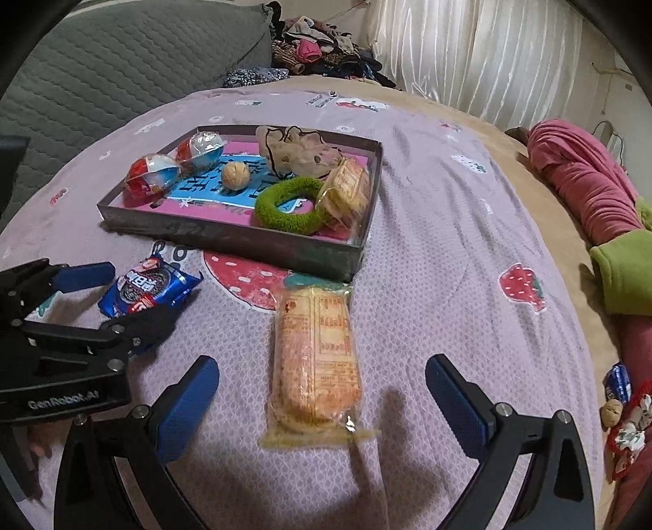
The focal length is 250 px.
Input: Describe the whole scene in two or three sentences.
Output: Black and blue robot grippers reach over a bed covered with a pale lilac sheet printed with strawberries. A dark-rimmed tray holds wrapped snacks, a green fuzzy ring and other small items, while a wrapped bread-like snack and a blue packet lie on the sheet. Behind them are a grey quilted surface, a pile of clothes and a light curtain.
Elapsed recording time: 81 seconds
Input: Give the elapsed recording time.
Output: 81 seconds
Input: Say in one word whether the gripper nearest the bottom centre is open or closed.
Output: Open
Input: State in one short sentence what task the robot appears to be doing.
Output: The robot seems to be sorting packaged snacks and small items into or out of a tray on a bed.
Input: Checking: how far is the cookie packet at 150,285 from my camera right now?
Output: 142 mm
